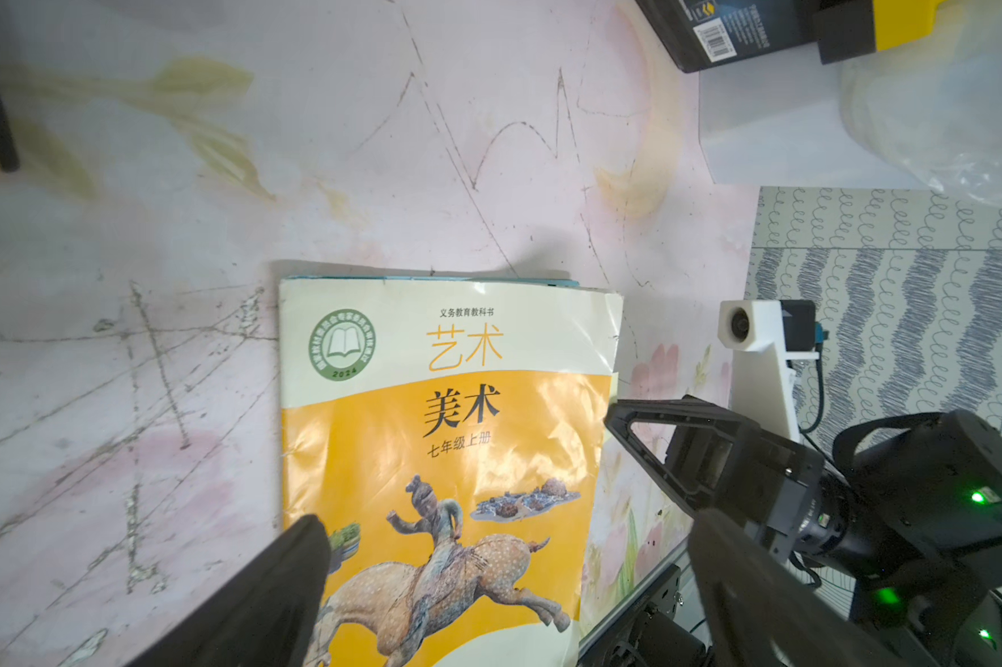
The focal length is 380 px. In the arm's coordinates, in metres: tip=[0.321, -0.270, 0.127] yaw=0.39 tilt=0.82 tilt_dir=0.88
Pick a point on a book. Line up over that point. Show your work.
Book: pixel (447, 385)
Spot straight below the gripper: (351, 420)
Error right in the image: about 0.047 m
Error up in the image: about 0.008 m
Image right, in the arm's axes = (cos(yaw), sin(yaw)) = (cos(0.39), sin(0.39)) = (0.925, 0.380)
Image up, in the arm's axes = (-sin(yaw), cos(yaw)) = (-0.380, 0.925)
Move = error right * image right + error up * image up = 0.047 * (0.925, 0.380) + 0.008 * (-0.380, 0.925) = (0.040, 0.025) m
Goal = tip + move = (0.321, -0.270) + (0.040, 0.025) = (0.361, -0.245) m
Distance to move = sqrt(0.040^2 + 0.025^2) = 0.047 m
Lined up to begin with (within 0.02 m)? 0.047 >= 0.02, so no
